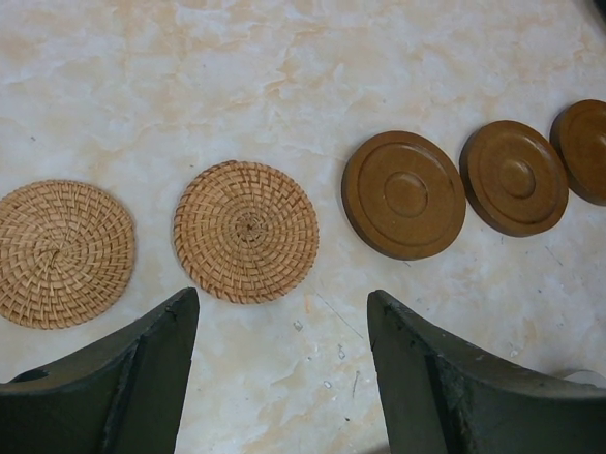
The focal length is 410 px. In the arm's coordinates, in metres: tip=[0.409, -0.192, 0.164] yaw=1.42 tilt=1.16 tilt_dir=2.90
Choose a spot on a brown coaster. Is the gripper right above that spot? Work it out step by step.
Brown coaster: pixel (53, 250)
Where the gripper would land: (240, 330)
Offset right in the image ≈ -0.126 m
Offset up in the image ≈ 0.048 m
Image right, in the arm's axes = (cos(yaw), sin(yaw)) = (cos(1.42), sin(1.42)) = (0.150, 0.989)
Image up, in the arm's axes = (-sin(yaw), cos(yaw)) = (-0.989, 0.150)
Move = offset right · image right + offset up · image up = -0.126 · (0.150, 0.989) + 0.048 · (-0.989, 0.150) = (-0.066, -0.117) m
Goal = tip + move = (0.409, -0.192) + (-0.066, -0.117) = (0.343, -0.309) m
Distance to move = √((-0.066)² + (-0.117)²) = 0.134 m
Lined up (within 0.02 m)? 0.134 ≥ 0.02, so no
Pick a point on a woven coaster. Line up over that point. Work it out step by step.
Woven coaster: pixel (246, 230)
Where the gripper would land: (240, 330)
Offset right in the image ≈ 0.001 m
Offset up in the image ≈ 0.072 m
Image right, in the arm's axes = (cos(yaw), sin(yaw)) = (cos(1.42), sin(1.42)) = (0.150, 0.989)
Image up, in the arm's axes = (-sin(yaw), cos(yaw)) = (-0.989, 0.150)
Move = offset right · image right + offset up · image up = 0.001 · (0.150, 0.989) + 0.072 · (-0.989, 0.150) = (-0.071, 0.012) m
Goal = tip + move = (0.409, -0.192) + (-0.071, 0.012) = (0.338, -0.180) m
Distance to move = √((-0.071)² + 0.012²) = 0.072 m
Lined up to begin with (within 0.02 m)? 0.072 ≥ 0.02, so no
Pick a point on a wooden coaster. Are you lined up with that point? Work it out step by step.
Wooden coaster: pixel (513, 173)
Where the gripper would land: (240, 330)
Offset right in the image ≈ 0.245 m
Offset up in the image ≈ 0.146 m
Image right, in the arm's axes = (cos(yaw), sin(yaw)) = (cos(1.42), sin(1.42)) = (0.150, 0.989)
Image up, in the arm's axes = (-sin(yaw), cos(yaw)) = (-0.989, 0.150)
Move = offset right · image right + offset up · image up = 0.245 · (0.150, 0.989) + 0.146 · (-0.989, 0.150) = (-0.108, 0.264) m
Goal = tip + move = (0.409, -0.192) + (-0.108, 0.264) = (0.301, 0.072) m
Distance to move = √((-0.108)² + 0.264²) = 0.285 m
Lined up (within 0.02 m)? 0.285 ≥ 0.02, so no
